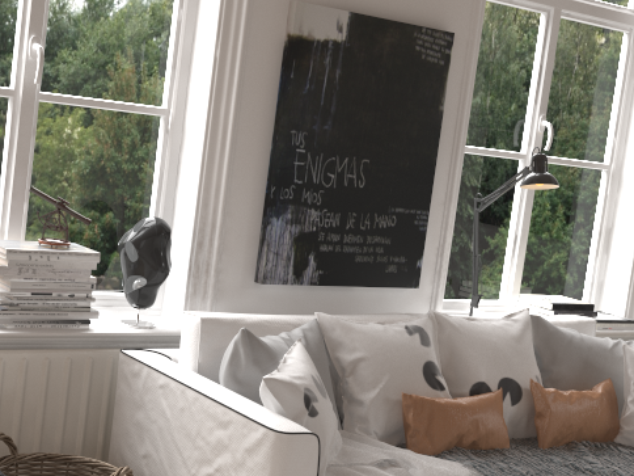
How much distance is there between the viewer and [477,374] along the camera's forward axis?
367cm

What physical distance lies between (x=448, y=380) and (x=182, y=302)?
34.7 inches

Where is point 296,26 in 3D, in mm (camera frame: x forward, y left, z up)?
(3675, 65, 667)

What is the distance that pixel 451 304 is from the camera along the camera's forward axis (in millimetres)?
4583

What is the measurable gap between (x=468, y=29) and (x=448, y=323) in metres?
1.10

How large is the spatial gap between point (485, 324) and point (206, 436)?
1.23 m

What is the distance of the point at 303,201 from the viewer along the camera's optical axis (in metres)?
3.80

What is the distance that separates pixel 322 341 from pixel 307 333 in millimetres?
55

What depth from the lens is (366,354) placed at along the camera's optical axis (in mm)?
3455

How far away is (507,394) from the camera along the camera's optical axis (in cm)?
368

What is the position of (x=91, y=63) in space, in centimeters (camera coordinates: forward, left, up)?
(355, 69, 53)

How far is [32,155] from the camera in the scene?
347cm

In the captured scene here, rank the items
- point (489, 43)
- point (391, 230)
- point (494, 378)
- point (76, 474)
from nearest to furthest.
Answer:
1. point (76, 474)
2. point (494, 378)
3. point (391, 230)
4. point (489, 43)

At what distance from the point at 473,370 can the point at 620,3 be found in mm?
2026

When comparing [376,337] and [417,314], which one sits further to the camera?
[417,314]

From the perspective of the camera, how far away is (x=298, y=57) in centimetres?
370

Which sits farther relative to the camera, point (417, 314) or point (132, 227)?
point (417, 314)

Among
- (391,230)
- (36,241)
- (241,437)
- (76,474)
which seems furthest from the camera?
(391,230)

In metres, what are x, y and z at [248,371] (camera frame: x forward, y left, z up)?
(3.04, 0.18, -0.35)

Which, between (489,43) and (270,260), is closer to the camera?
(270,260)

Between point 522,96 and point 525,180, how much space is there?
24.6 inches

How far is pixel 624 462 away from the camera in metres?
3.66

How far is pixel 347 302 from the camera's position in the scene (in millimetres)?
4027
